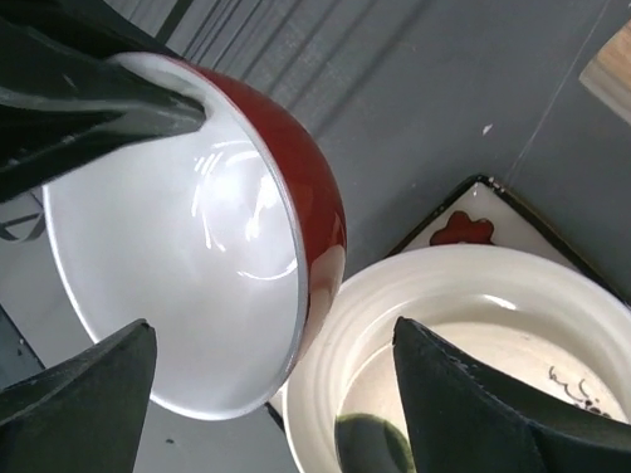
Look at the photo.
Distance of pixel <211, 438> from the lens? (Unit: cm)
approximately 37.7 cm
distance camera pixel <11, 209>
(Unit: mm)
approximately 428 mm
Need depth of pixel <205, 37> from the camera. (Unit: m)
approximately 0.350 m
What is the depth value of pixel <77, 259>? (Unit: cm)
approximately 18.2 cm
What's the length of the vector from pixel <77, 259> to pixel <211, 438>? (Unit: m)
approximately 0.247 m
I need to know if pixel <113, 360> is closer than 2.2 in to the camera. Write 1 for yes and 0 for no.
0
